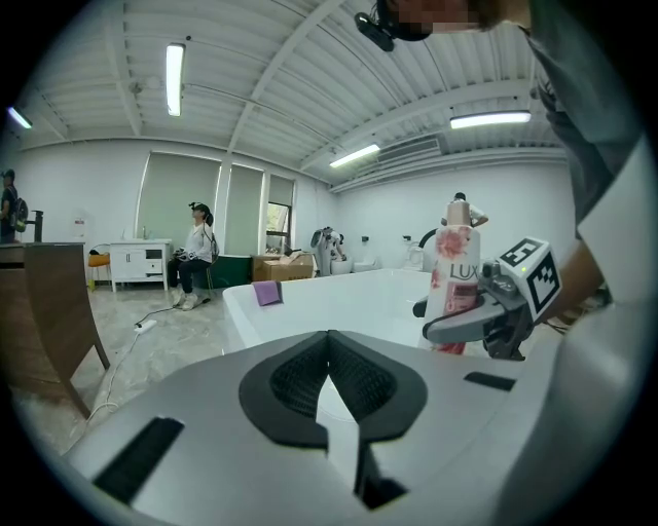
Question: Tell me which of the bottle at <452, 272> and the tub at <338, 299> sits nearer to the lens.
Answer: bottle

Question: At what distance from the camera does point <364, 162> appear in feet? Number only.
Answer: 10.8

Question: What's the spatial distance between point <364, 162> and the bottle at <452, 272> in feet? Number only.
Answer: 13.1

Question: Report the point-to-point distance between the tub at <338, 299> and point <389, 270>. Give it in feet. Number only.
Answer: 2.4

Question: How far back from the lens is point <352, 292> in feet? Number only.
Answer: 3.5

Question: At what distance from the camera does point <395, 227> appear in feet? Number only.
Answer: 11.1

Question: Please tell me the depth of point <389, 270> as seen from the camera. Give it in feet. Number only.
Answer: 4.8

